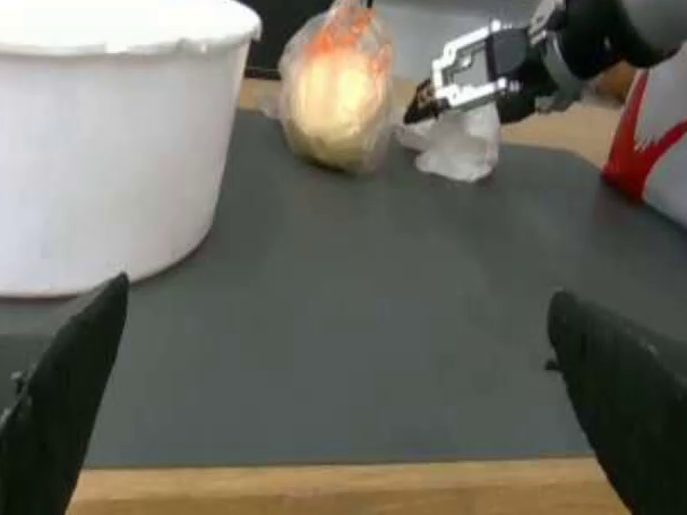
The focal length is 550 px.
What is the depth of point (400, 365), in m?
0.237
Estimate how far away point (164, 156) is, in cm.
22.8
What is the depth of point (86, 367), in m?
0.109
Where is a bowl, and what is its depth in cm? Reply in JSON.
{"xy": [10, 127], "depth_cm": 18.7}
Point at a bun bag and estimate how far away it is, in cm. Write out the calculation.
Location: (340, 91)
Edges: (281, 60), (392, 65)
Span in the image = sqrt((392 - 281)^2 + (65 - 60)^2) = 111 px
Actual span: about 8.2 cm
Depth = focal length * actual span / span in the image = 550 * 8.2 / 111 = 40.6 cm
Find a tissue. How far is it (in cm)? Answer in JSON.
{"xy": [458, 142], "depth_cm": 43.6}
